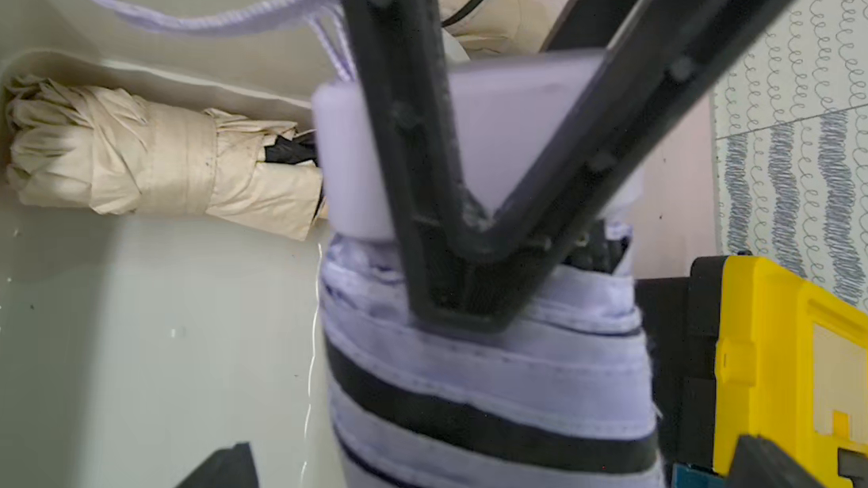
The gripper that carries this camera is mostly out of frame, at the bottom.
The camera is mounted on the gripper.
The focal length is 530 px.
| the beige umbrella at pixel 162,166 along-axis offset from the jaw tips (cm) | 16.9 |
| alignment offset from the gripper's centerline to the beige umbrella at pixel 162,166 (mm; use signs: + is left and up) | [161, -27] |
